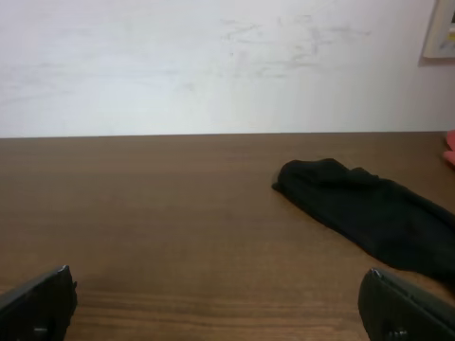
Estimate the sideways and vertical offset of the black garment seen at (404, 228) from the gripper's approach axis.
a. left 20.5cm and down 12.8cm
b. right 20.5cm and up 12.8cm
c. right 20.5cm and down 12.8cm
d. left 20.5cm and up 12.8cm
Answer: c. right 20.5cm and down 12.8cm
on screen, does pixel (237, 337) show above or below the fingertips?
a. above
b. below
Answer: b. below
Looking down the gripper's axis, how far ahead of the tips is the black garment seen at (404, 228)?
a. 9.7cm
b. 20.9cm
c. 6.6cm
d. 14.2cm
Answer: b. 20.9cm
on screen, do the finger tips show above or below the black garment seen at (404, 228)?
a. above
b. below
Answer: b. below
